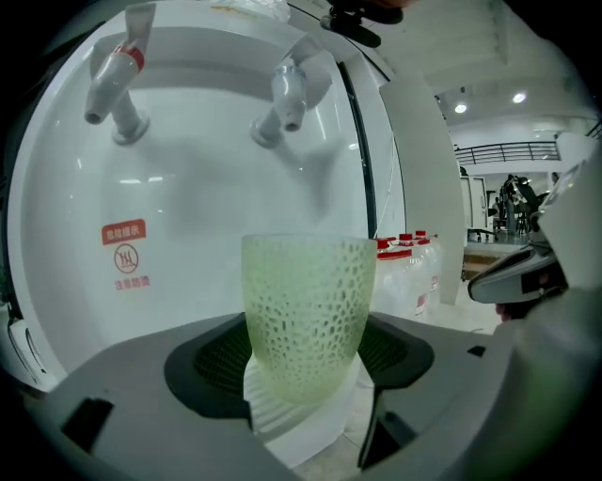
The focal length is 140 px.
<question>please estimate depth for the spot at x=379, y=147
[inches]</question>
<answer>39.1 inches</answer>
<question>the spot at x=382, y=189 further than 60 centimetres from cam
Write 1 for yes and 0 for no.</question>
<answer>1</answer>
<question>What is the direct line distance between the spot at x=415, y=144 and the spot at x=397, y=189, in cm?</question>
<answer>37.9 centimetres</answer>
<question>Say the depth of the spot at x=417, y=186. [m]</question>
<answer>0.821 metres</answer>
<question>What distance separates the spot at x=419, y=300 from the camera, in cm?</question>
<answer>46.3 centimetres</answer>
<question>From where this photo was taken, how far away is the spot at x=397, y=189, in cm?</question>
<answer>93.3 centimetres</answer>
